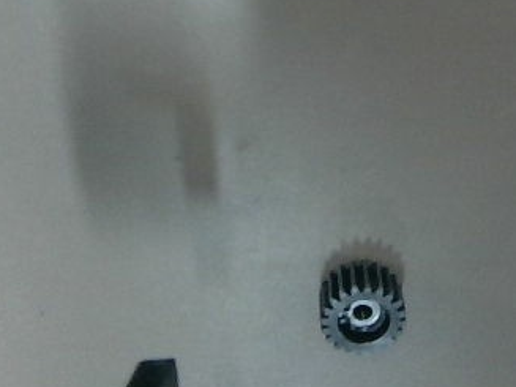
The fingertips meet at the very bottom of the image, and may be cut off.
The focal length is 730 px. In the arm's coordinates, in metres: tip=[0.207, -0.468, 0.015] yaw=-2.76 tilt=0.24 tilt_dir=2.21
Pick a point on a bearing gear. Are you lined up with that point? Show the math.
Bearing gear: pixel (362, 310)
Where the gripper would land: (384, 306)
Gap right in the picture ~ -0.005 m
Gap up in the picture ~ -0.004 m
Picture right, in the arm's axes = (cos(yaw), sin(yaw)) = (cos(-2.76), sin(-2.76)) = (-0.928, -0.372)
Picture up, in the arm's axes = (-sin(yaw), cos(yaw)) = (0.372, -0.928)
Move = gap right * picture right + gap up * picture up = -0.005 * (-0.928, -0.372) + (-0.004) * (0.372, -0.928) = (0.003, 0.006) m
Target = tip + move = (0.207, -0.468) + (0.003, 0.006) = (0.210, -0.462) m
Distance to move = sqrt(0.003**2 + 0.006**2) = 0.007 m
Lined up (within 0.02 m)? 0.007 < 0.02, so yes
